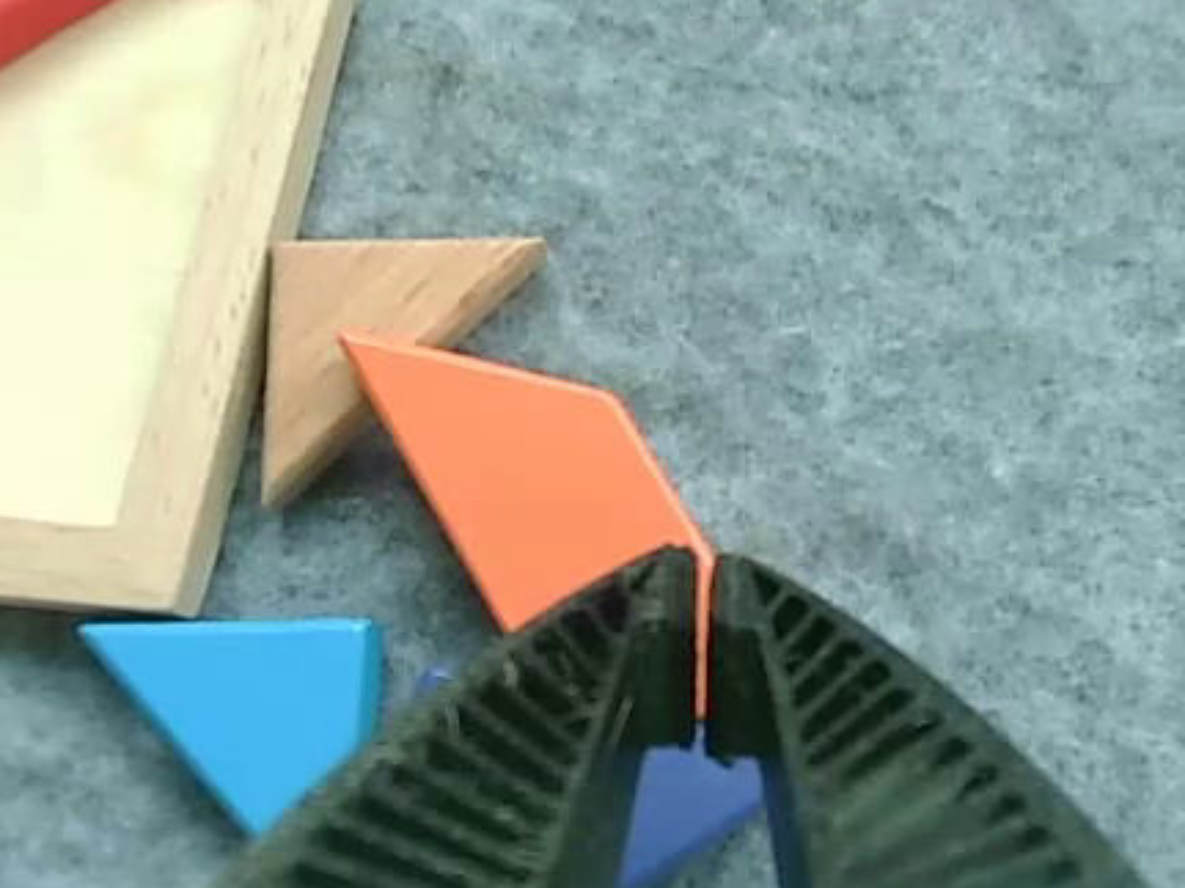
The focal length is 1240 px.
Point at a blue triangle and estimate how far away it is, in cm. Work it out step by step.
Position in the image: (265, 705)
Endpoints: (230, 623), (233, 816)
Apparent size = √((233 − 230)² + (816 − 623)²) = 193 px
Real size ≈ 2.1 cm
Depth = focal length × real size ÷ apparent size = 1240 × 2.1 ÷ 193 = 13.5 cm
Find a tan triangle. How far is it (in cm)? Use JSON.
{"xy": [430, 292], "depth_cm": 16.1}
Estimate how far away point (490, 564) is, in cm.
14.4
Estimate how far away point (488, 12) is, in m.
0.19
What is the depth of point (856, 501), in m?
0.16
